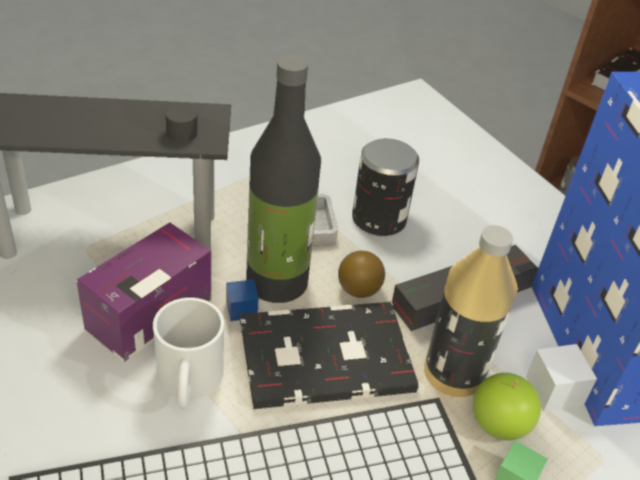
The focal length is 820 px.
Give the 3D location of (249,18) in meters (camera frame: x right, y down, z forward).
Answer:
(-0.274, -0.862, 3.181)

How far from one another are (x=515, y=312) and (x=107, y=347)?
1.571 feet

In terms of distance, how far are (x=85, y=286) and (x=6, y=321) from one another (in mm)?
128

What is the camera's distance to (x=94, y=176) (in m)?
1.107

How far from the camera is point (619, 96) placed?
0.800 m

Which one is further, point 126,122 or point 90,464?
point 126,122

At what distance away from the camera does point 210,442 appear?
80.3 centimetres

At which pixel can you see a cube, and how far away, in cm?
(561, 377), 85.8 cm

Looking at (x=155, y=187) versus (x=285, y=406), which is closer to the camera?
(x=285, y=406)

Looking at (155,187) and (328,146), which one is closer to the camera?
(155,187)

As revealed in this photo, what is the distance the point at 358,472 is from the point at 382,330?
0.189 m

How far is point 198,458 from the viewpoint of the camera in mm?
786

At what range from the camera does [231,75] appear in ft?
9.413

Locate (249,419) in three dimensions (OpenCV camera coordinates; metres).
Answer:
(-0.073, 0.185, 0.843)

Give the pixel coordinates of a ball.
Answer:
[361, 274]

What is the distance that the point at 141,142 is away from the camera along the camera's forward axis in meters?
0.892

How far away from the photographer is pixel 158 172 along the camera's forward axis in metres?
1.125

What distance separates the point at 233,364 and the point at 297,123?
0.273m

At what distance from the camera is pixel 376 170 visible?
0.995 m
